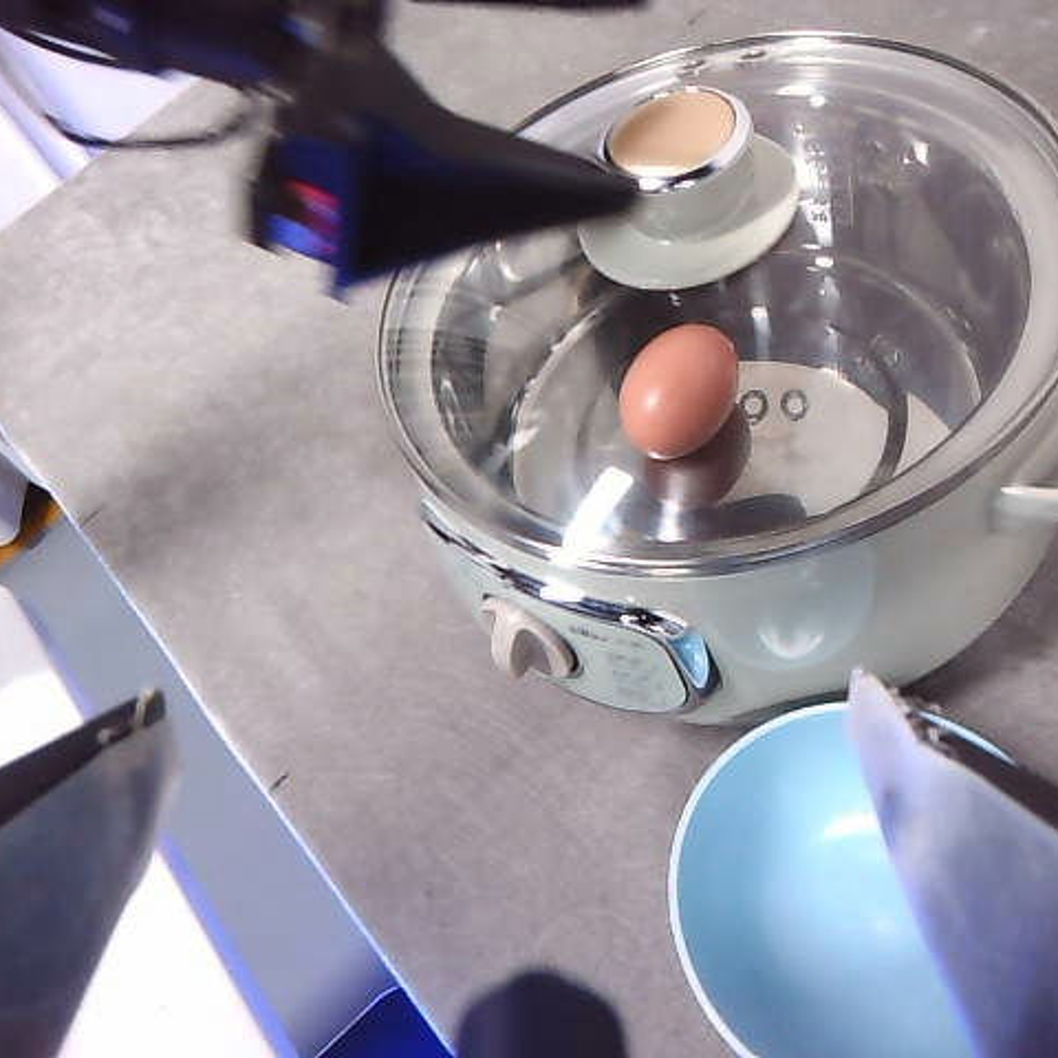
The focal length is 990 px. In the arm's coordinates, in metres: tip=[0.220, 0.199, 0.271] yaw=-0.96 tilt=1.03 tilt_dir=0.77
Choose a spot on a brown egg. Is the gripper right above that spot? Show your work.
Brown egg: at (682, 391)
Where the gripper would land: (707, 1052)
Error right in the picture ≈ 0.021 m, ignoring height (the point only appears left of the landing spot because of the viewpoint)
Error up in the picture ≈ 0.208 m
Picture right, in the arm's axes = (cos(yaw), sin(yaw)) = (cos(-0.96), sin(-0.96)) = (0.574, -0.819)
Picture up, in the arm's axes = (-sin(yaw), cos(yaw)) = (0.819, 0.574)
Move = error right · picture right + error up · picture up = 0.021 · (0.574, -0.819) + 0.208 · (0.819, 0.574) = (0.182, 0.102) m
Target = tip + move = (0.220, 0.199) + (0.182, 0.102) = (0.402, 0.301) m
Length of the move = √(0.182² + 0.102²) = 0.209 m
Lined up (within 0.02 m)? 0.209 ≥ 0.02, so no
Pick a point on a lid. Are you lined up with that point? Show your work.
Lid: at (904, 265)
Where the gripper would land: (707, 1052)
Error right in the picture ≈ 0.111 m
Error up in the picture ≈ 0.252 m
Picture right, in the arm's axes = (cos(yaw), sin(yaw)) = (cos(-0.96), sin(-0.96)) = (0.574, -0.819)
Picture up, in the arm's axes = (-sin(yaw), cos(yaw)) = (0.819, 0.574)
Move = error right · picture right + error up · picture up = 0.111 · (0.574, -0.819) + 0.252 · (0.819, 0.574) = (0.270, 0.054) m
Target = tip + move = (0.220, 0.199) + (0.270, 0.054) = (0.490, 0.253) m
Length of the move = √(0.270² + 0.054²) = 0.275 m
Lined up (within 0.02 m)? 0.275 ≥ 0.02, so no
